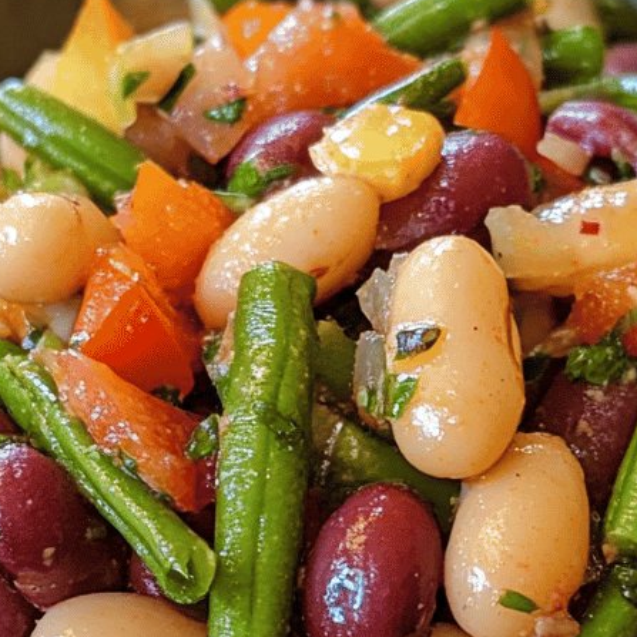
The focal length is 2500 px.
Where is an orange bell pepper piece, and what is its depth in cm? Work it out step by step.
Position in the image: (134, 428)
Endpoints: (53, 354), (211, 499)
Span in pixels = sqrt((211 - 53)^2 + (499 - 354)^2) = 214 px
Actual span ≈ 1.6 cm
Depth = focal length * actual span / span in pixels = 2500 * 1.6 / 214 = 18.7 cm
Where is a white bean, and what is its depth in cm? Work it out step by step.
Position in the image: (456, 356)
Endpoints: (448, 234), (462, 476)
Span in pixels = sqrt((462 - 448)^2 + (476 - 234)^2) = 242 px
Actual span ≈ 1.8 cm
Depth = focal length * actual span / span in pixels = 2500 * 1.8 / 242 = 18.6 cm
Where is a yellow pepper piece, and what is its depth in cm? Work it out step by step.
Position in the image: (382, 148)
Endpoints: (309, 151), (439, 146)
Span in pixels = sqrt((439 - 309)^2 + (151 - 146)^2) = 130 px
Actual span ≈ 1.0 cm
Depth = focal length * actual span / span in pixels = 2500 * 1.0 / 130 = 19.2 cm
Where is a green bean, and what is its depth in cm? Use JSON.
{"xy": [260, 520], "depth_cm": 18.4}
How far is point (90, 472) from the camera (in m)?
0.19
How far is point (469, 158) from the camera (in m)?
0.20
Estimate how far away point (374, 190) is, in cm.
19.7
